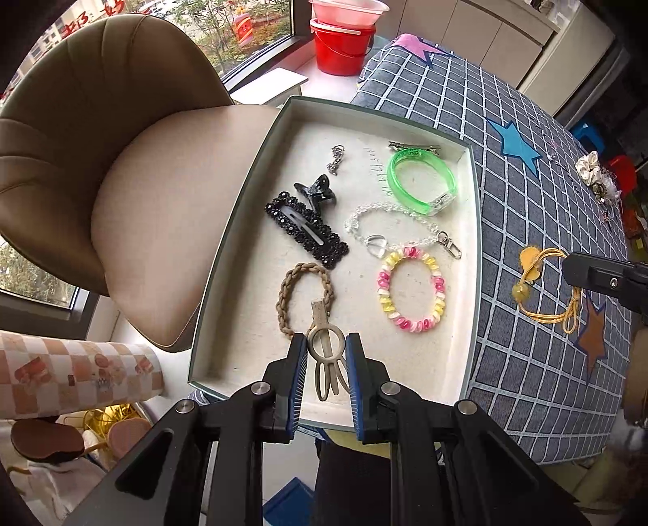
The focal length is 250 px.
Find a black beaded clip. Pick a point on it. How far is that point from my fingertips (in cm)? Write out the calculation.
Where the fingertips would meet: at (326, 342), depth ≈ 13.1 cm
Black beaded clip: at (291, 214), depth ≈ 21.3 cm
Ahead = object depth - fingertip depth = 21.3 - 13.1 = 8.2 cm
Right of the fingertips ≈ -3.1 cm
Down from the fingertips ≈ -8.9 cm
Distance = √(ahead² + right² + down²) = √(8.2² + (-3.1)² + (-8.9)²) = 12.5 cm
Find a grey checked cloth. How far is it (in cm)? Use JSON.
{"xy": [529, 378], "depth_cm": 19.9}
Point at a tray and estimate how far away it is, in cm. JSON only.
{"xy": [237, 338], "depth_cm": 19.4}
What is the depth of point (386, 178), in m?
0.235
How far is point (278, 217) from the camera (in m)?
0.213
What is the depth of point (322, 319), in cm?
13.6
